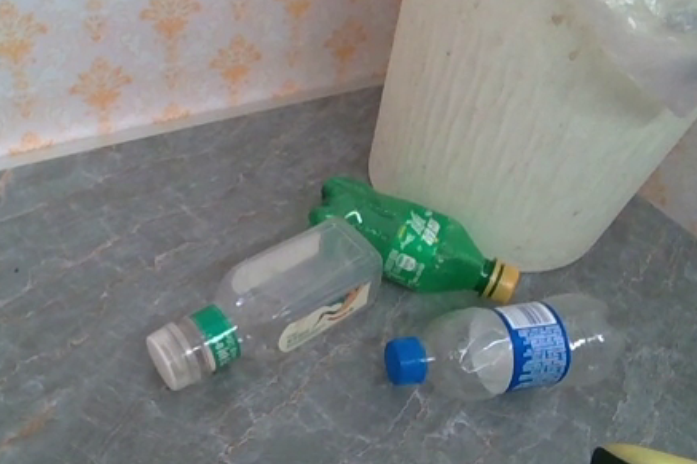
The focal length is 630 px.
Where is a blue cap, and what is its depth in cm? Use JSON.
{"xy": [405, 354], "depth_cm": 39.9}
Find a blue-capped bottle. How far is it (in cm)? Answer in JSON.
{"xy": [476, 354], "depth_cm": 39.6}
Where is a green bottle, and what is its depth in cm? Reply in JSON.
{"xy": [429, 255], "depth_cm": 45.7}
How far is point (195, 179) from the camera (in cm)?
56.2
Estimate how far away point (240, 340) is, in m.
0.400
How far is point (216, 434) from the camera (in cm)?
39.0
